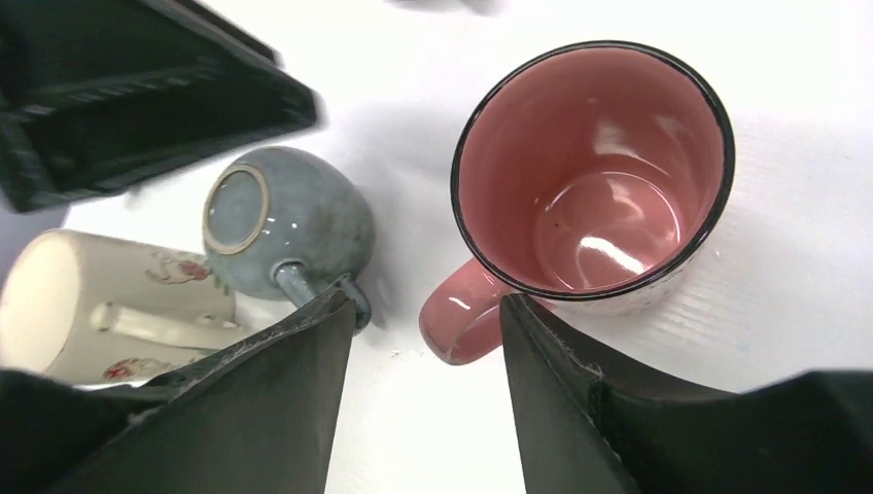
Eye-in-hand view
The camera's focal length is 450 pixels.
For a two-finger grasp, how wide is the inverted grey-blue mug at column 282, row 220?
104 mm
Determine whether the cream mug at column 94, row 298 or the white worktop is closer to the camera.
The white worktop
Estimate the distance between the camera and the inverted grey-blue mug at column 282, row 220.
240 mm
